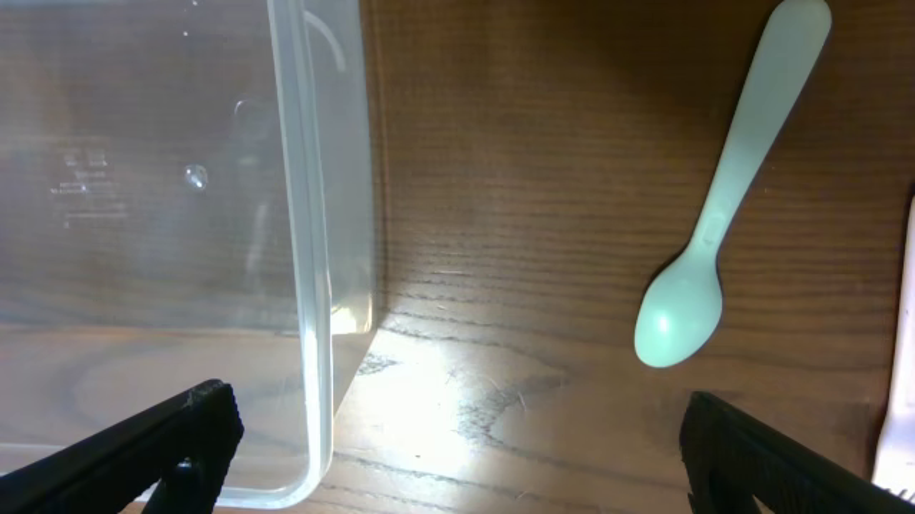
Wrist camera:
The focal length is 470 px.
(1) My fingers need to get to the container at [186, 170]. Left or right, up or down, forward or back, by how much each, in cm?
Solution: left 12.8 cm / up 1.7 cm / forward 14.3 cm
